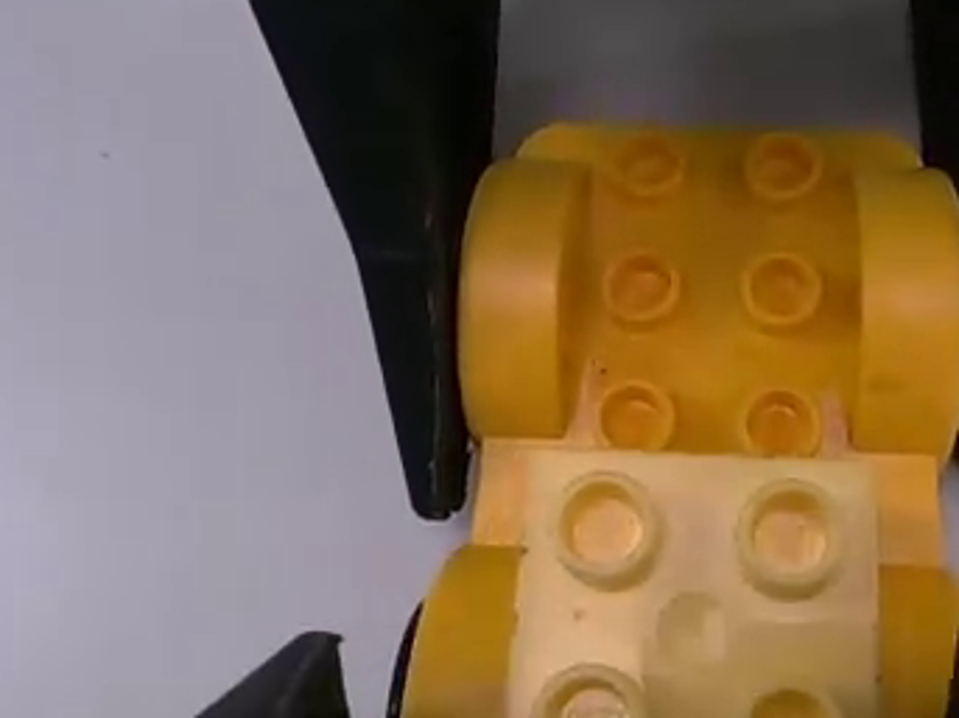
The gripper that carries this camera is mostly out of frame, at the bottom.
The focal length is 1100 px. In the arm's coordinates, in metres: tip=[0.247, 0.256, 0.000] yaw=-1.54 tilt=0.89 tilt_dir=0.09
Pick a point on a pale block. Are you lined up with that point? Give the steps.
Pale block: pixel (694, 680)
Where the gripper would land if it went straight down: (658, 697)
Gap right in the picture: about 0.003 m
Gap up in the picture: about 0.002 m
Picture right, in the arm's axes = (cos(yaw), sin(yaw)) = (cos(-1.54), sin(-1.54)) = (0.031, -1.000)
Picture up, in the arm's axes = (-sin(yaw), cos(yaw)) = (1.000, 0.031)
Move = gap right * picture right + gap up * picture up = 0.003 * (0.031, -1.000) + 0.002 * (1.000, 0.031) = (0.002, -0.003) m
Goal = tip + move = (0.247, 0.256) + (0.002, -0.003) = (0.249, 0.253) m
Length of the move = sqrt(0.002^2 + (-0.003)^2) = 0.004 m
Lined up (within 0.02 m)? 0.004 < 0.02, so yes
